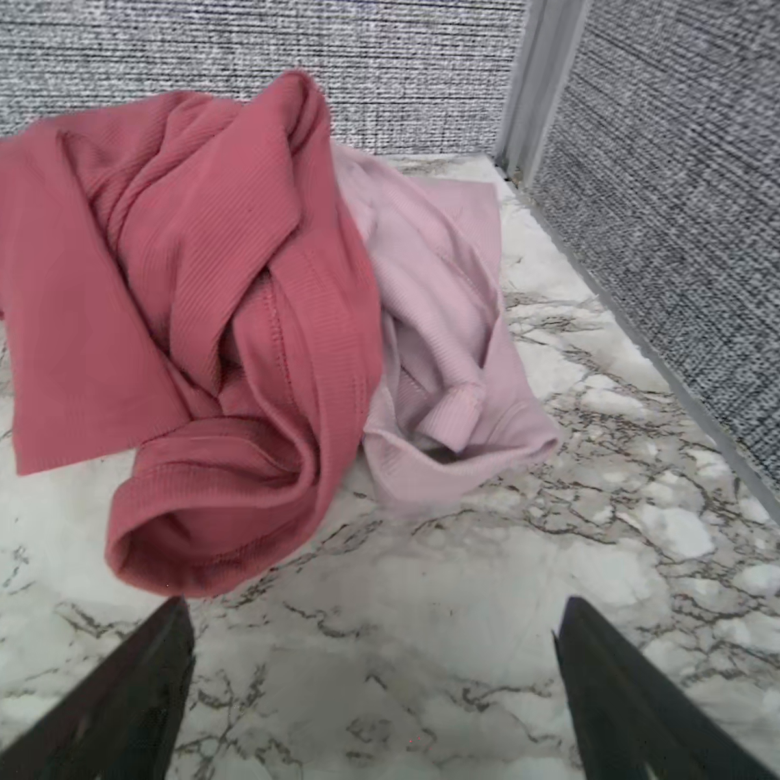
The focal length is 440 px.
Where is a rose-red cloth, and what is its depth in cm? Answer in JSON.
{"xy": [153, 236], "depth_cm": 15.6}
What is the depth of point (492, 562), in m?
0.176
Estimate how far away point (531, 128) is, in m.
0.434
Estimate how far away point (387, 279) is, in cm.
20.2
